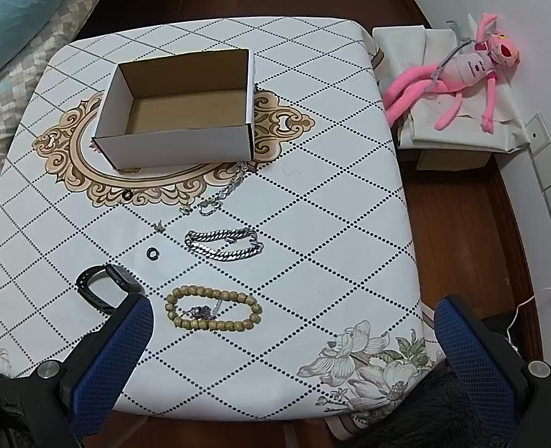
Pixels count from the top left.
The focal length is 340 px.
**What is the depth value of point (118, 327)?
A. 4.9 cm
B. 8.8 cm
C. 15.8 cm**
B.

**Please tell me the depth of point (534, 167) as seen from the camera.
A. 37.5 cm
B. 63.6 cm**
B.

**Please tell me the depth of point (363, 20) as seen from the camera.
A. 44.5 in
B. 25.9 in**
A.

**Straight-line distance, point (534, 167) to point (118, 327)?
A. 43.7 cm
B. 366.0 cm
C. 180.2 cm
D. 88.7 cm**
D.

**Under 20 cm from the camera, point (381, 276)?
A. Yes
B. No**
B.

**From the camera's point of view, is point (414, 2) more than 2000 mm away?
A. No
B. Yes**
A.

